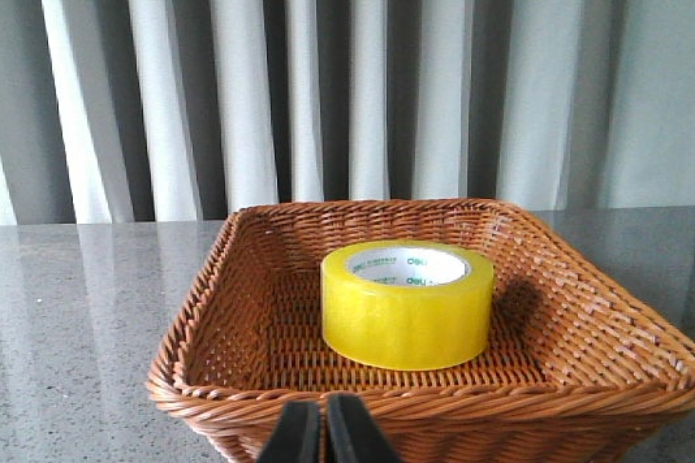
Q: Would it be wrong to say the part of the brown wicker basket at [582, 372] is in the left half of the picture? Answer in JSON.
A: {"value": "yes"}
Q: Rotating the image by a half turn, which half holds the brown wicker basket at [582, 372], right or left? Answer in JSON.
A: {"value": "left"}
